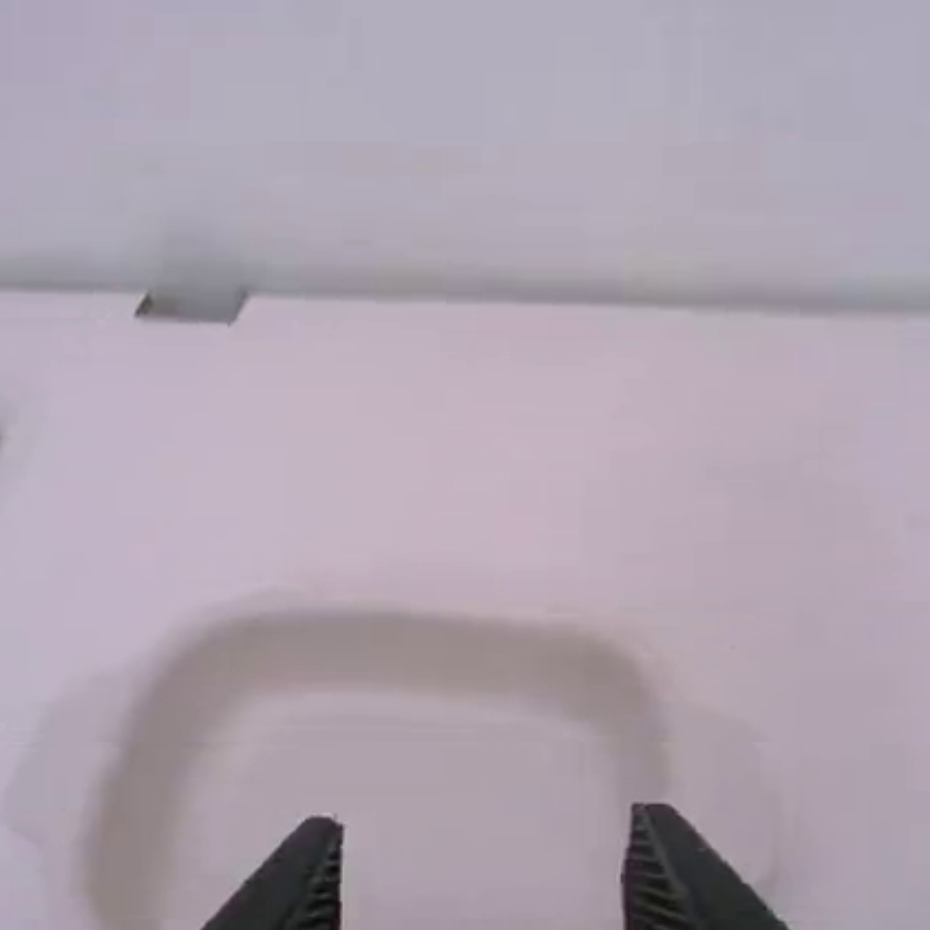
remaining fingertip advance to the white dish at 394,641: 21 centimetres
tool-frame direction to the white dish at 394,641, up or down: Down
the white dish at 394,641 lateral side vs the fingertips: Left
